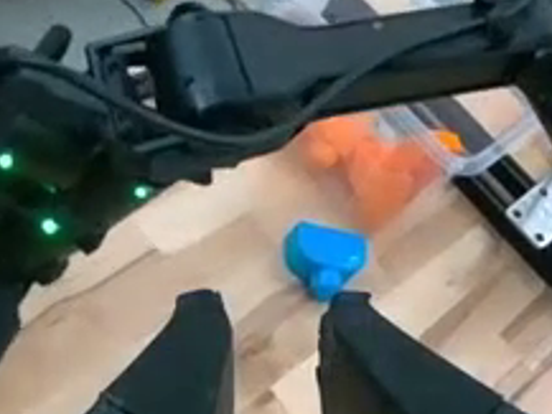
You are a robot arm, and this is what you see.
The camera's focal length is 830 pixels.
what depth is the spot at pixel (x=352, y=143) at
Use m. Just the number.
0.734

hey which is further back, the spot at pixel (x=184, y=217) or the spot at pixel (x=222, y=59)
spot at pixel (x=184, y=217)

Estimate the real-world distance between the spot at pixel (x=184, y=217) and the spot at pixel (x=375, y=44). Use m. Just the number.
0.311

The spot at pixel (x=543, y=113) is how far from the camera? Use m. Just the number.
0.498

